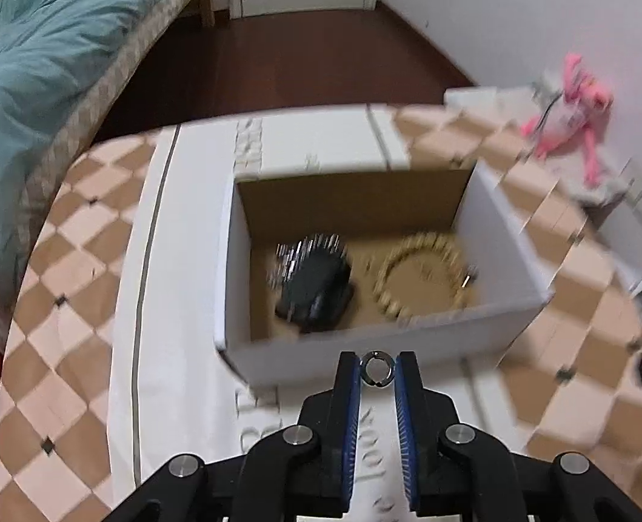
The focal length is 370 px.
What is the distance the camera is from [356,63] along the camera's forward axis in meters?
1.477

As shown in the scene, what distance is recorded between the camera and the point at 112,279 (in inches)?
10.95

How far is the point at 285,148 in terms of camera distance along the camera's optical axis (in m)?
0.370

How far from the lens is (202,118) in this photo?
1.222 metres

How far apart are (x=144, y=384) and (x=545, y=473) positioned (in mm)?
243

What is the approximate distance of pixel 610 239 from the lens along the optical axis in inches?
28.67

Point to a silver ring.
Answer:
(376, 367)

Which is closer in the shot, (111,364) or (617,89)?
(111,364)

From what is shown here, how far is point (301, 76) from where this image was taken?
140.1 centimetres

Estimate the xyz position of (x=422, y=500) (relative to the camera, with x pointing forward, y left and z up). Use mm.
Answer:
(57, -17, -45)

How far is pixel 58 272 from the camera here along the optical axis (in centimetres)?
28.3

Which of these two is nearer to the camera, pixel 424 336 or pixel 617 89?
pixel 424 336

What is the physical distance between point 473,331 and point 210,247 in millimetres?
210

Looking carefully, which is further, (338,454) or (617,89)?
(617,89)

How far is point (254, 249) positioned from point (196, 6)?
2.305m

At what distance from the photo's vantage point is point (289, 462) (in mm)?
65

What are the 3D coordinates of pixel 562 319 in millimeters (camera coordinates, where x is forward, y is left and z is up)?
(247, -189, -47)

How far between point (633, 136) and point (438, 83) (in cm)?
95.8
